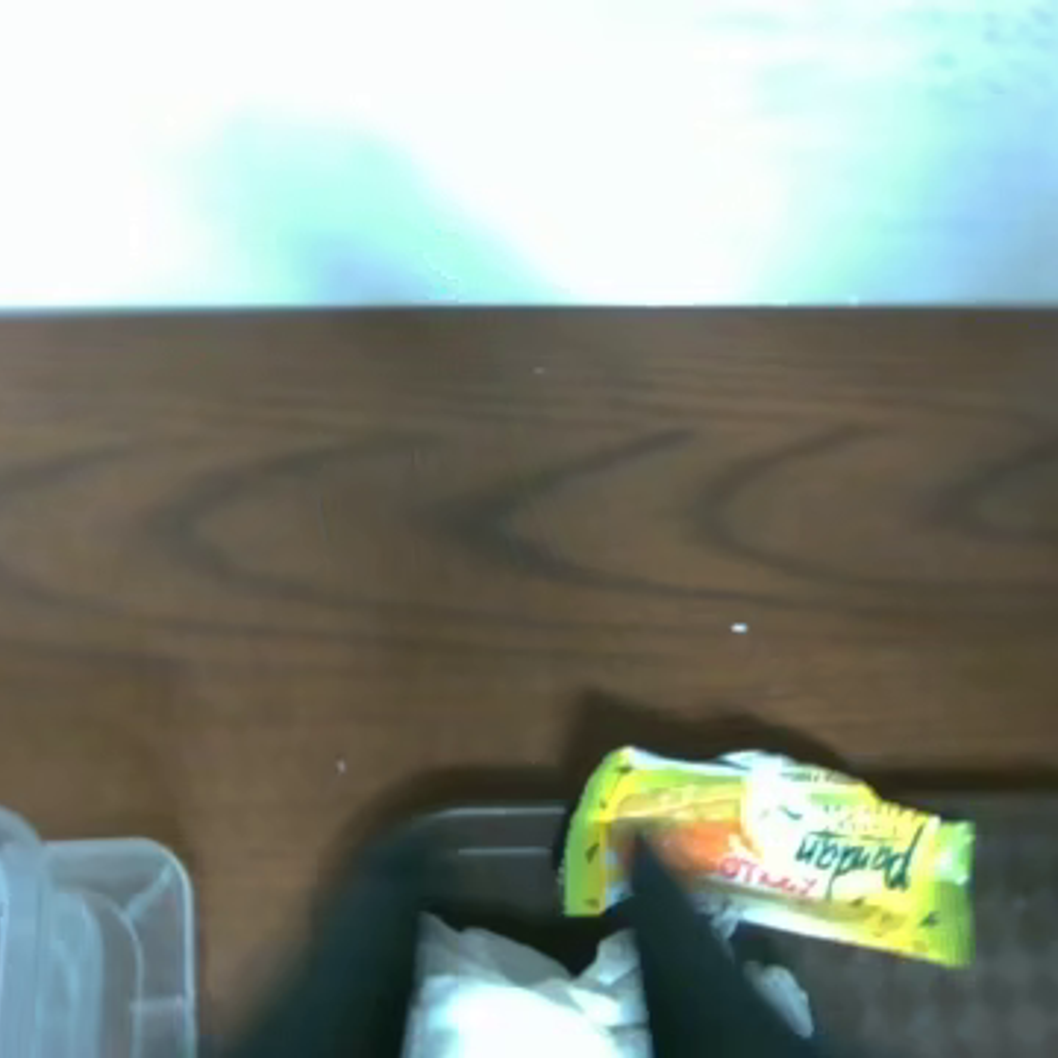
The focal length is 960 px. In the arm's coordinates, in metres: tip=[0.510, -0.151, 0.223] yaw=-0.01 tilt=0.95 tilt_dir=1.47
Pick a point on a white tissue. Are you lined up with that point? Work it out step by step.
White tissue: at (501, 1009)
Where the gripper would land, going straight down: (410, 979)
Error right in the image: about 0.023 m
Error up in the image: about -0.009 m
Image right, in the arm's axes = (cos(yaw), sin(yaw)) = (cos(-0.01), sin(-0.01)) = (1.000, -0.010)
Image up, in the arm's axes = (-sin(yaw), cos(yaw)) = (0.010, 1.000)
Move = error right * image right + error up * image up = 0.023 * (1.000, -0.010) + (-0.009) * (0.010, 1.000) = (0.023, -0.009) m
Target = tip + move = (0.510, -0.151) + (0.023, -0.009) = (0.533, -0.160) m
Distance to move = sqrt(0.023^2 + (-0.009)^2) = 0.025 m
Lined up (within 0.02 m)? 0.025 >= 0.02, so no
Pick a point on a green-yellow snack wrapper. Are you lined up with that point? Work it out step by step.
Green-yellow snack wrapper: at (836, 865)
Where the gripper would land, going straight down: (410, 979)
Error right in the image: about 0.135 m
Error up in the image: about 0.035 m
Image right, in the arm's axes = (cos(yaw), sin(yaw)) = (cos(-0.01), sin(-0.01)) = (1.000, -0.010)
Image up, in the arm's axes = (-sin(yaw), cos(yaw)) = (0.010, 1.000)
Move = error right * image right + error up * image up = 0.135 * (1.000, -0.010) + 0.035 * (0.010, 1.000) = (0.135, 0.034) m
Target = tip + move = (0.510, -0.151) + (0.135, 0.034) = (0.645, -0.117) m
Distance to move = sqrt(0.135^2 + 0.034^2) = 0.139 m
Lined up (within 0.02 m)? 0.139 >= 0.02, so no
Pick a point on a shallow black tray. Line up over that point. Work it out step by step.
Shallow black tray: at (1044, 997)
Where the gripper would land, going straight down: (410, 979)
Error right in the image: about 0.207 m
Error up in the image: about -0.003 m
Image right, in the arm's axes = (cos(yaw), sin(yaw)) = (cos(-0.01), sin(-0.01)) = (1.000, -0.010)
Image up, in the arm's axes = (-sin(yaw), cos(yaw)) = (0.010, 1.000)
Move = error right * image right + error up * image up = 0.207 * (1.000, -0.010) + (-0.003) * (0.010, 1.000) = (0.207, -0.005) m
Target = tip + move = (0.510, -0.151) + (0.207, -0.005) = (0.717, -0.156) m
Distance to move = sqrt(0.207^2 + (-0.005)^2) = 0.207 m
Lined up to begin with (within 0.02 m)? 0.207 >= 0.02, so no
